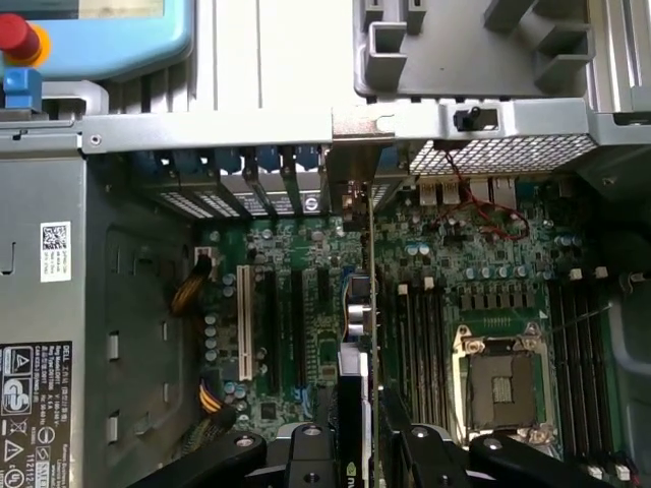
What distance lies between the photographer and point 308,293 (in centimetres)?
31.6

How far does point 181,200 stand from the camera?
247 mm

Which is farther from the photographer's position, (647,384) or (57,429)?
(647,384)

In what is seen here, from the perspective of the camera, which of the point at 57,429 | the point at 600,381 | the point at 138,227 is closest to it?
the point at 57,429

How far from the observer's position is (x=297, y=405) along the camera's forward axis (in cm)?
30.7

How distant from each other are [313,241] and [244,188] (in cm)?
9.9

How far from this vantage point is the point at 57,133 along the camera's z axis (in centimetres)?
17.3

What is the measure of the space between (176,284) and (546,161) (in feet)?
0.877

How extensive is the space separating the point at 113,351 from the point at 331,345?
6.44 inches

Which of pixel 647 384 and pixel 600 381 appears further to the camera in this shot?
pixel 600 381

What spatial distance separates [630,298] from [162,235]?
13.45 inches

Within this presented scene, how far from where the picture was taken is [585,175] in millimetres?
275

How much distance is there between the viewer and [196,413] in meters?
0.304

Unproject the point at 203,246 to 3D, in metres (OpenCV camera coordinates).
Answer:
(-0.096, -0.002, 0.319)

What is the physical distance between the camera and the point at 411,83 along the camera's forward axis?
0.350 m

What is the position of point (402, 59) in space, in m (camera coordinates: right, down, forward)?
(0.061, -0.150, 0.315)

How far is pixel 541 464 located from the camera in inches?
3.56

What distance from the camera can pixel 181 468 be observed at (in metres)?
0.089

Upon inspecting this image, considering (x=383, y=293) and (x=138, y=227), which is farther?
(x=383, y=293)

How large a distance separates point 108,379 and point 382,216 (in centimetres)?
22.1

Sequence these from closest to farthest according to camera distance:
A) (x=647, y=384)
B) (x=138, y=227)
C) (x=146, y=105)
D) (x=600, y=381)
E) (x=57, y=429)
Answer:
1. (x=57, y=429)
2. (x=138, y=227)
3. (x=647, y=384)
4. (x=600, y=381)
5. (x=146, y=105)

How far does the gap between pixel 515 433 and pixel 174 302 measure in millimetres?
269

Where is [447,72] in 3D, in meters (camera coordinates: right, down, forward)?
(0.108, -0.156, 0.351)
